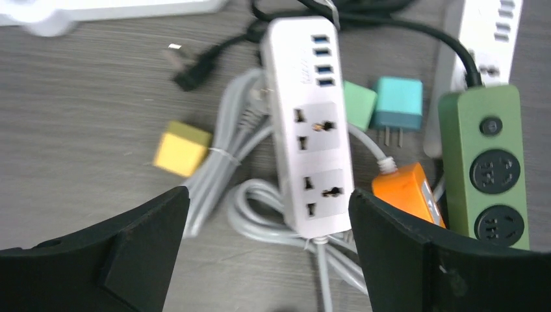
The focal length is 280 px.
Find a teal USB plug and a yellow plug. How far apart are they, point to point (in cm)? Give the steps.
Teal USB plug: at (398, 105), depth: about 24.6 cm
Yellow plug: at (182, 151), depth: about 25.0 cm
Gap across the image: about 19.5 cm
Depth gap = 25.0 - 24.6 = 0.4 cm
Straight-line distance = sqrt(gap across the image^2 + depth gap^2) = sqrt(19.5^2 + 0.4^2) = 19.5 cm
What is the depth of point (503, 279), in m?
0.050
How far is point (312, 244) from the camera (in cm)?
23.6
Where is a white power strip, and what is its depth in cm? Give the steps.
Position in the image: (299, 48)
Edges: (296, 17), (321, 236)
Apparent span = sqrt((321 - 296)^2 + (236 - 17)^2) = 220 px
Physical span: about 15.4 cm
Distance from the camera = focal length * physical span / apparent span = 280 * 15.4 / 220 = 19.6 cm
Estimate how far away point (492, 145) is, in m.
0.216
